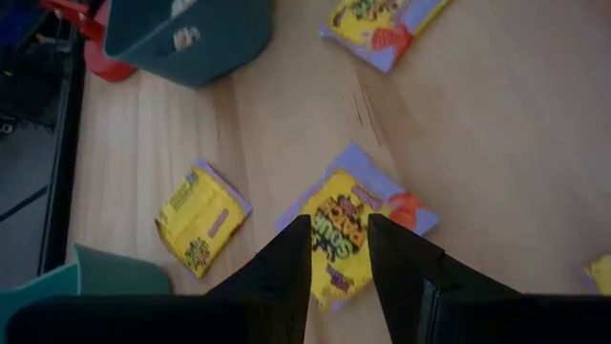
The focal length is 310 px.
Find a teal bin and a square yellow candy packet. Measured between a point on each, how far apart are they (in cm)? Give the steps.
Teal bin: at (232, 22), depth ≈ 24.2 cm
Square yellow candy packet: at (204, 211), depth ≈ 25.3 cm
Gap in the image plane ≈ 15.2 cm
Depth gap = 25.3 − 24.2 = 1.1 cm
Straight-line distance = √(gap in the image plane² + depth gap²) = √(15.2² + 1.1²) = 15.2 cm
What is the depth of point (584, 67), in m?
0.158
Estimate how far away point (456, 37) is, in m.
0.196
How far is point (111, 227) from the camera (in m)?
0.329
